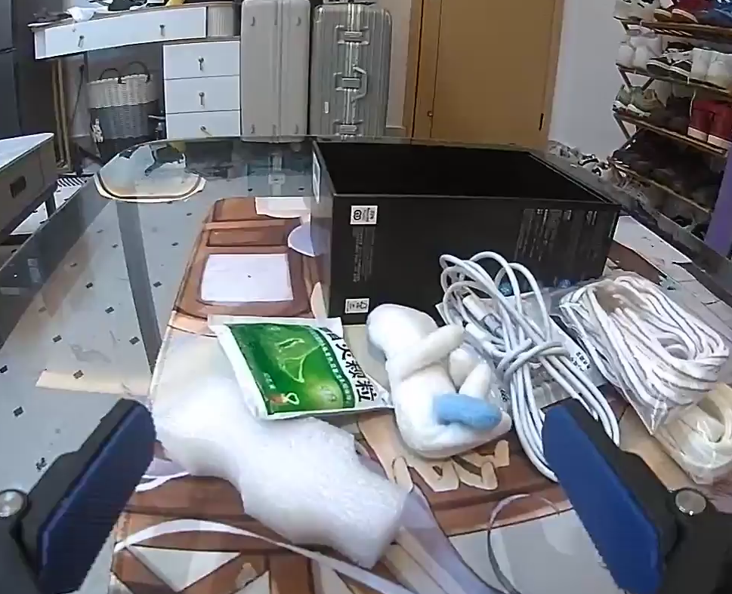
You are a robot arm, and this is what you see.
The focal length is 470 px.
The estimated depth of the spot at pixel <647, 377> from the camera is 6.7 inches.
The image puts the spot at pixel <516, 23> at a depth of 88.3 inches.
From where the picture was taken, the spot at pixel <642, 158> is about 64.8 inches away.
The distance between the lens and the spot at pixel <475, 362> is 7.5 inches.
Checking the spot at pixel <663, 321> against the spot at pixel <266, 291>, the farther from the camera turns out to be the spot at pixel <266, 291>.
